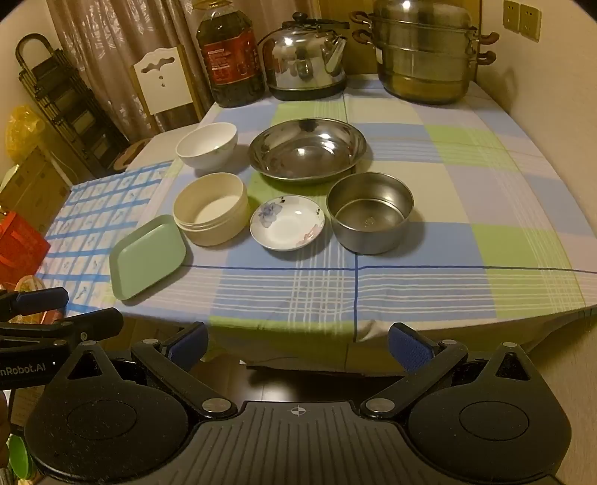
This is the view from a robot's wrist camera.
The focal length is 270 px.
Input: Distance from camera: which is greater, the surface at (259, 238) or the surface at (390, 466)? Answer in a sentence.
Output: Seen from the camera, of the surface at (259, 238) and the surface at (390, 466) the further one is the surface at (259, 238).
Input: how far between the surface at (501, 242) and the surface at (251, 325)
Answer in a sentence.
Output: The distance of the surface at (501, 242) from the surface at (251, 325) is about 36.1 cm.
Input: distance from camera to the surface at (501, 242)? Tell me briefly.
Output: The surface at (501, 242) sits 32.2 cm from the camera.
